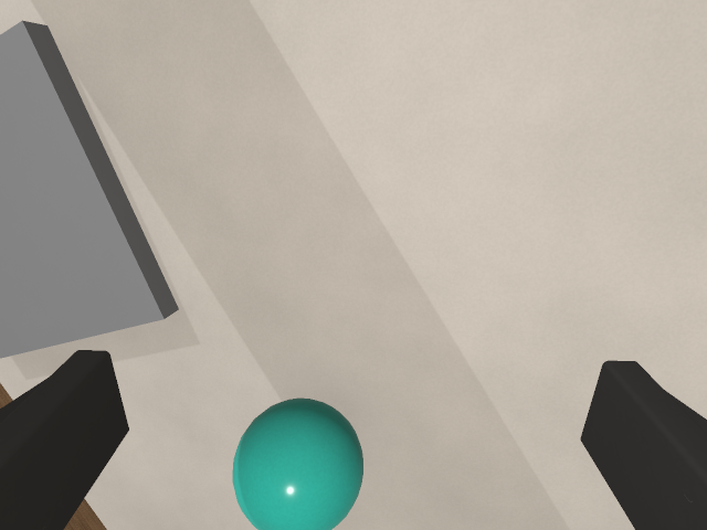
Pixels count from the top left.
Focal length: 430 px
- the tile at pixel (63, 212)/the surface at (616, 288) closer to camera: surface at (616, 288)
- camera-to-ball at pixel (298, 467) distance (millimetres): 123
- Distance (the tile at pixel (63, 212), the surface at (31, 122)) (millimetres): 30
